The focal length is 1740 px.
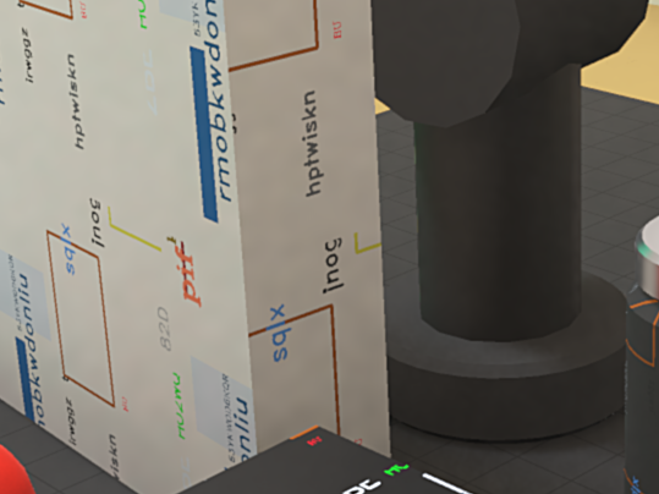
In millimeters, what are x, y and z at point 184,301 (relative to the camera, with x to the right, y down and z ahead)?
(-50, 19, 597)

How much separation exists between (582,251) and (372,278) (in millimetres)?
295

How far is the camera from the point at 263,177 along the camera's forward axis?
21.89 inches

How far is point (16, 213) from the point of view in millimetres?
686

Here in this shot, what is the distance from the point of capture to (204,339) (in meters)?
0.593

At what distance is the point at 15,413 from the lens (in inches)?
28.97

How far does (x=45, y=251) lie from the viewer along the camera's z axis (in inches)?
26.52

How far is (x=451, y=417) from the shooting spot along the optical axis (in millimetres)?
685

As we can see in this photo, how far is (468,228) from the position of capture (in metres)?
0.678

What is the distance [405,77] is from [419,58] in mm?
11

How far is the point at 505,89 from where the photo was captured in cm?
63.1

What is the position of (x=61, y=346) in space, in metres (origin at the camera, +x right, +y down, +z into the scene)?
(-0.105, 0.039, 0.685)

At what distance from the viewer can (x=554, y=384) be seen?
67.6cm

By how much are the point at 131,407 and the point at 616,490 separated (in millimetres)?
184

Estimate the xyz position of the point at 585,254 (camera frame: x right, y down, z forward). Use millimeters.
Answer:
(127, 4, 865)
